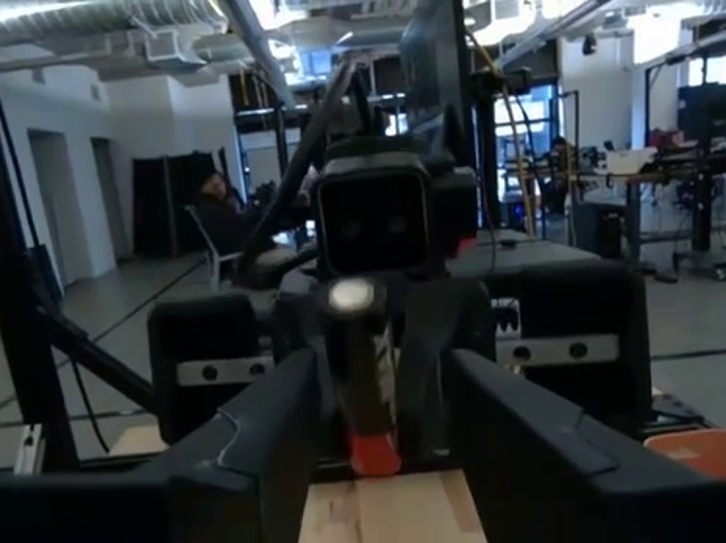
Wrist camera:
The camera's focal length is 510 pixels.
**Question:** How far away from the fingertips is the black-and-copper AA battery?
**Answer:** 1.7 cm

